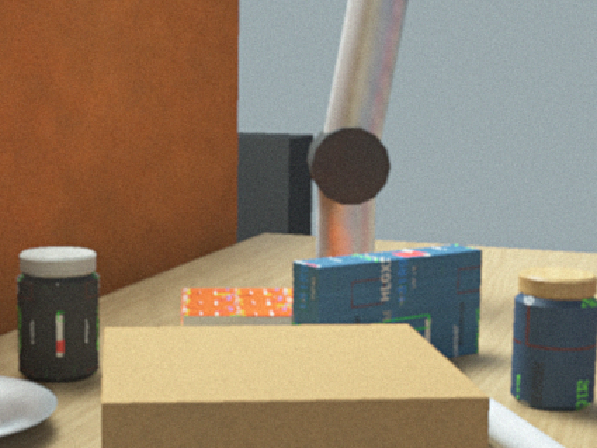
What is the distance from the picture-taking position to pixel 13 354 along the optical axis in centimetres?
100.4

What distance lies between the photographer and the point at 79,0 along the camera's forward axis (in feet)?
4.193

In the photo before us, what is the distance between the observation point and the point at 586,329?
2.844 ft

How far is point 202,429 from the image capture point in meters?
0.577

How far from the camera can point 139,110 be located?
1440mm

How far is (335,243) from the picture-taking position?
1.241 m

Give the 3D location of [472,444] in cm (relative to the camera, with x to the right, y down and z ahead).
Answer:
(8.7, 11.0, 59.9)

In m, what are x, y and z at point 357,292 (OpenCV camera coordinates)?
(0.047, 0.055, 0.956)

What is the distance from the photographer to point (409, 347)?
2.288 feet

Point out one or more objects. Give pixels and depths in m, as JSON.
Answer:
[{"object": "jar", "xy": [555, 339], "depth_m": 0.863}]

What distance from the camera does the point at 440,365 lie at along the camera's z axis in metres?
0.657
